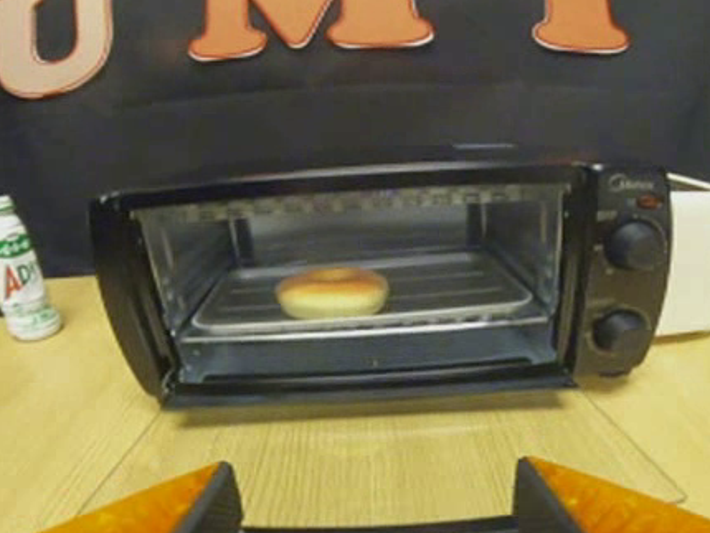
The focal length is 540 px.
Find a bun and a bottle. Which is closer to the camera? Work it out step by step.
Bun: at (327, 291), depth: about 36.5 cm
Bottle: at (4, 236), depth: about 47.8 cm
Compare the depths: 36.5 < 47.8
Closer to the camera: bun
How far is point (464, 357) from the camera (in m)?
0.362
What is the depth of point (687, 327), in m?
0.415
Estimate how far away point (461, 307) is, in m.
0.362
